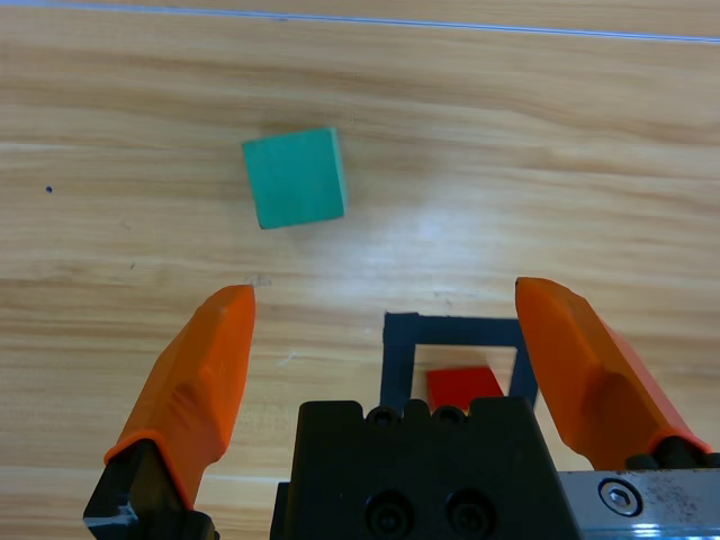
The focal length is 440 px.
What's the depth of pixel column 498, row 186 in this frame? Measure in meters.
It's about 0.239 meters away.

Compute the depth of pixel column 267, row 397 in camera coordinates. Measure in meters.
It's about 0.284 meters away.

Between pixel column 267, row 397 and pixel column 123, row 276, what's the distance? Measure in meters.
Approximately 0.114 meters.

